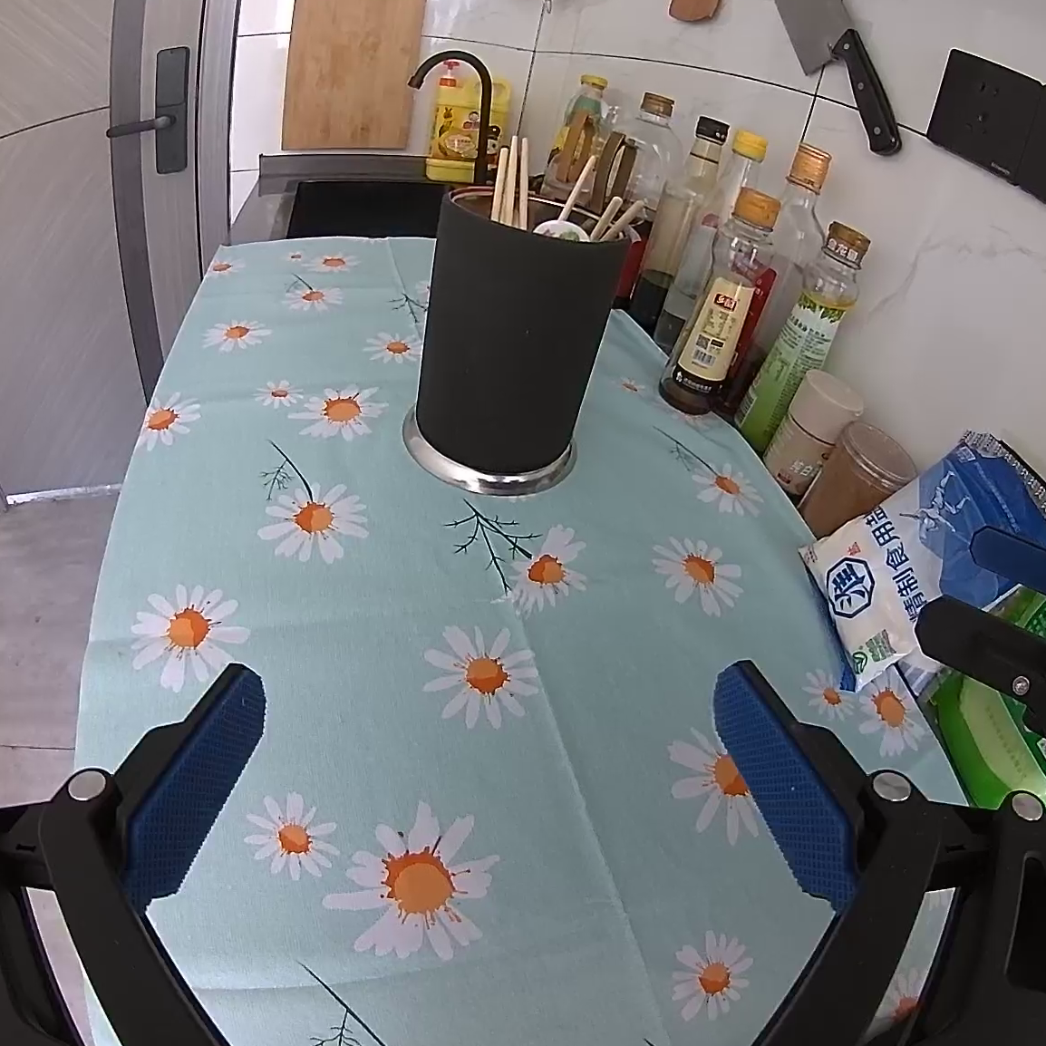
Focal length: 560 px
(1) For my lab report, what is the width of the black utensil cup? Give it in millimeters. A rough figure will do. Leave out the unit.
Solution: 100
